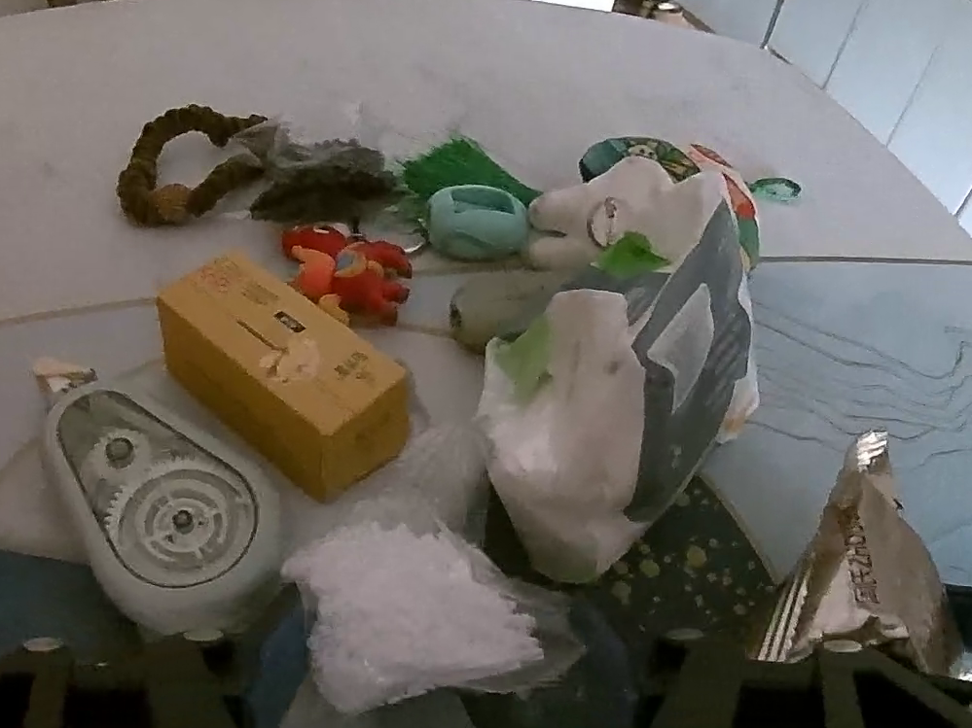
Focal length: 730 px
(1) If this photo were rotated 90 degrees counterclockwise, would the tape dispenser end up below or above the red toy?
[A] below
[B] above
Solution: A
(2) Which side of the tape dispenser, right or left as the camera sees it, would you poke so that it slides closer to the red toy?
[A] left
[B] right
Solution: A
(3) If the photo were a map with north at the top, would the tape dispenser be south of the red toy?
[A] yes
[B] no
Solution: A
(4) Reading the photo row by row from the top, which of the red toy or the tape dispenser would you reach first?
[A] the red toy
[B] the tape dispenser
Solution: A
